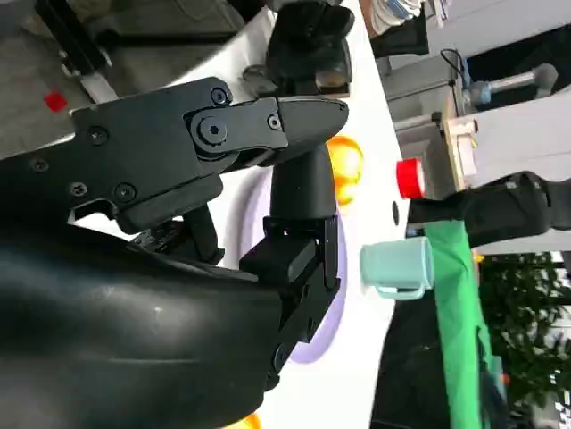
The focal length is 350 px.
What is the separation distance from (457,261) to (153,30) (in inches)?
46.58

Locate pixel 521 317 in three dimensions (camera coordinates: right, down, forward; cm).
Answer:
(235.6, 99.5, 346.2)

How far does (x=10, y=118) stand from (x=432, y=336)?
1.10 metres

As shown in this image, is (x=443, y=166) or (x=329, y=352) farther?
(x=443, y=166)

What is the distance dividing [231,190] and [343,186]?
186mm

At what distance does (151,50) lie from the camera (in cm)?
107.8

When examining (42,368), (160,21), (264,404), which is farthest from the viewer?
(160,21)

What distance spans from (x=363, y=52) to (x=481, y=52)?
1.80 metres

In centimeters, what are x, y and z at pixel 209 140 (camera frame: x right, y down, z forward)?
(-1.7, -1.7, 7.7)

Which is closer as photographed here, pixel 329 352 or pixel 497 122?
pixel 329 352

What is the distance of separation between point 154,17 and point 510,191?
52.73 inches

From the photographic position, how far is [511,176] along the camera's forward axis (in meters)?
1.26

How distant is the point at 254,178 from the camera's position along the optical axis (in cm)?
31.9

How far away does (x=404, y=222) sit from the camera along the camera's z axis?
2.679 ft

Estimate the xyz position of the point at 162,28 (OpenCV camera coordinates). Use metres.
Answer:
(-0.405, -0.627, 1.142)

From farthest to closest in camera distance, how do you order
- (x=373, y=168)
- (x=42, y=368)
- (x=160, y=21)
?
(x=160, y=21)
(x=373, y=168)
(x=42, y=368)

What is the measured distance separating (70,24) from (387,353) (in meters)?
1.07

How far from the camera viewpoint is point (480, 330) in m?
1.04

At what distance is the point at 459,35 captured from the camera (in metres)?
2.01

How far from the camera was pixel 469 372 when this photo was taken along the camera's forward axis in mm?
823

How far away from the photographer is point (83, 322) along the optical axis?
5.2 cm

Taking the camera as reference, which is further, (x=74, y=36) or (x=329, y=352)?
(x=74, y=36)

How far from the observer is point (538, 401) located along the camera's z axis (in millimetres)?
3450
